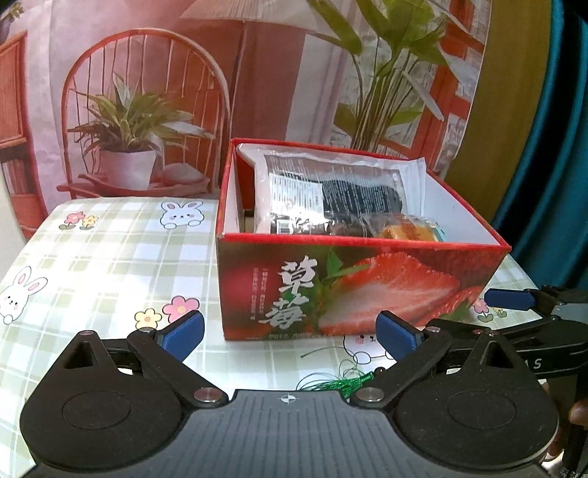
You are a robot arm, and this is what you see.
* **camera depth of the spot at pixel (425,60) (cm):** 38.6
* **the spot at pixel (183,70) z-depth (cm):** 36.9
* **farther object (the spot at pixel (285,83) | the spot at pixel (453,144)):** spot at pixel (453,144)
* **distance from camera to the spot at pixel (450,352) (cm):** 7.7
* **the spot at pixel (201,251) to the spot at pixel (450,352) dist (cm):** 31.3
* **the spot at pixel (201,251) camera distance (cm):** 34.0
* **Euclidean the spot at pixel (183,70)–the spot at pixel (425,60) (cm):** 44.5
